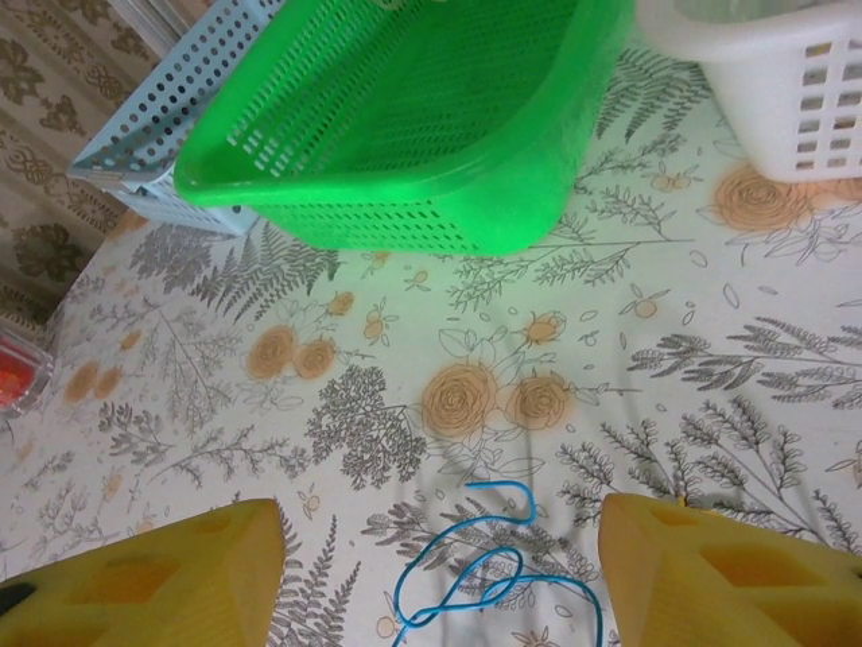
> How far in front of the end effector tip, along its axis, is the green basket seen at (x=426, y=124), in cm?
roughly 34.9 cm
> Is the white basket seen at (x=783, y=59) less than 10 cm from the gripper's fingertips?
no
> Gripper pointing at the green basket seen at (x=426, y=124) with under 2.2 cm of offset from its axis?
no
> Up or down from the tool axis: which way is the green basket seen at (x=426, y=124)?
up
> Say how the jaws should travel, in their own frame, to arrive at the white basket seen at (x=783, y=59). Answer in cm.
right 10.9 cm; up 7.7 cm; forward 11.2 cm
